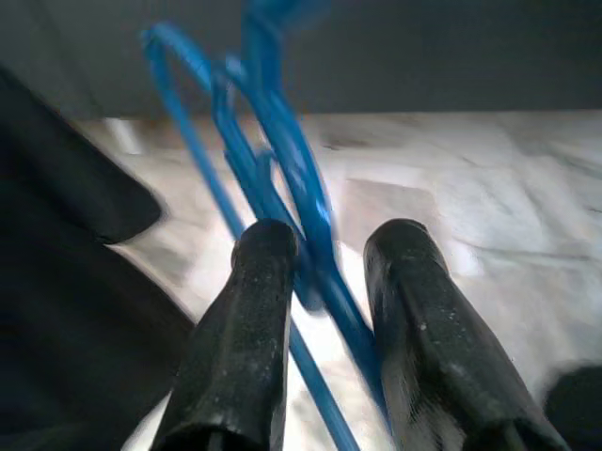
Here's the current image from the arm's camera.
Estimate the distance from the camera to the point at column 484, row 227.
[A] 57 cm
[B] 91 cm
B
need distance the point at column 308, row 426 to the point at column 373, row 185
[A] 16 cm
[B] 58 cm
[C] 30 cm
B
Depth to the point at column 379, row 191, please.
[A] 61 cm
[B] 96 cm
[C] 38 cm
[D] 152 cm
B
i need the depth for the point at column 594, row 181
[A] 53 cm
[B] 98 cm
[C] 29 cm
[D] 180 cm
B
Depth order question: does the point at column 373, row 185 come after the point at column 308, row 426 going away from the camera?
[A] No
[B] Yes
B
